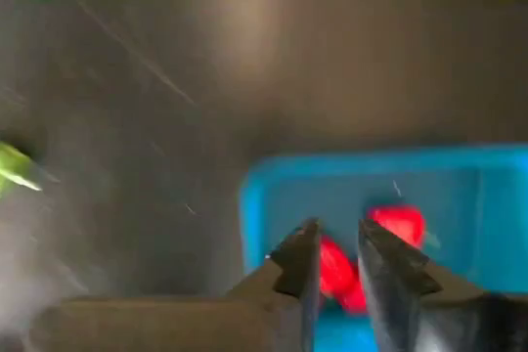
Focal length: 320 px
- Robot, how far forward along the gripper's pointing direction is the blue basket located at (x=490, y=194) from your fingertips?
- approx. 119 mm
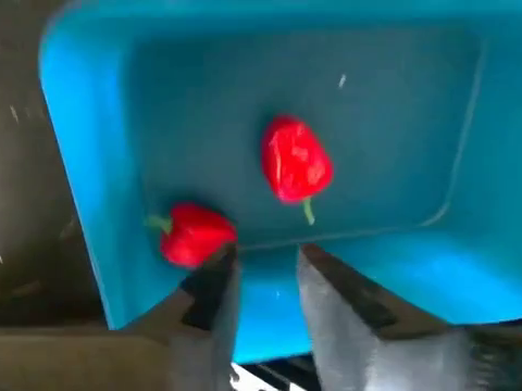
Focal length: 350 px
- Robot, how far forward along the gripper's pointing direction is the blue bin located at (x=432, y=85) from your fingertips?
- approx. 86 mm
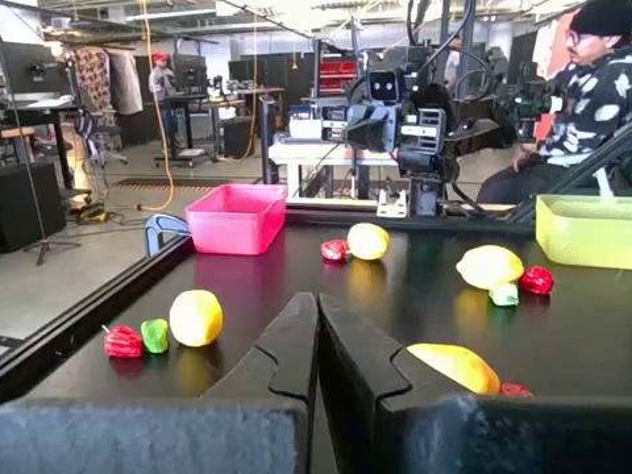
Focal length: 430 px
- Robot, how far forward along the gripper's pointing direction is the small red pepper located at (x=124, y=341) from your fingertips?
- approx. 248 mm
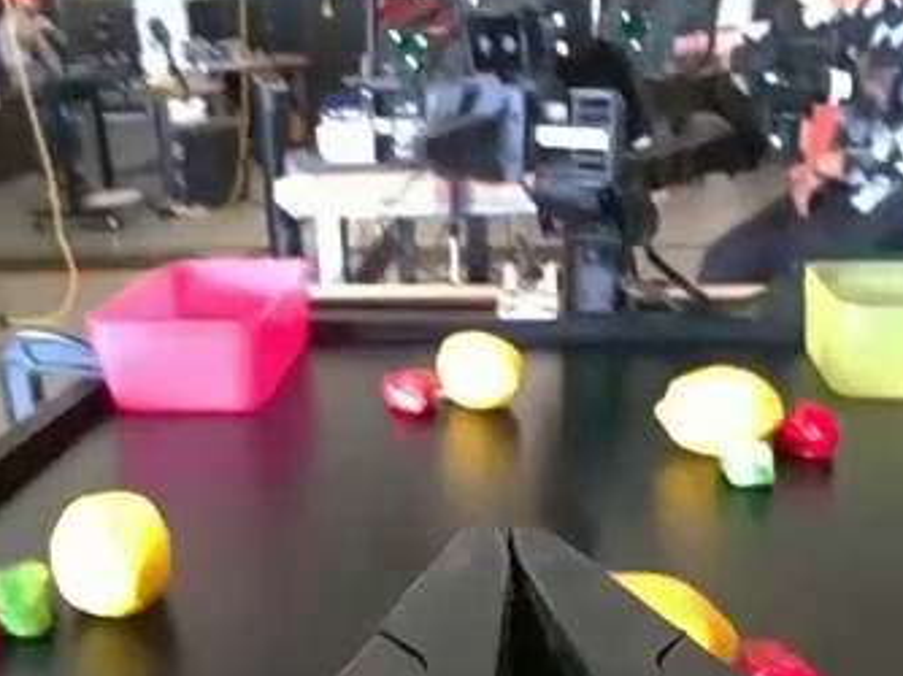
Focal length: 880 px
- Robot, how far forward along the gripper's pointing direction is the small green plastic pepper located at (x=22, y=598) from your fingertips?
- approx. 235 mm
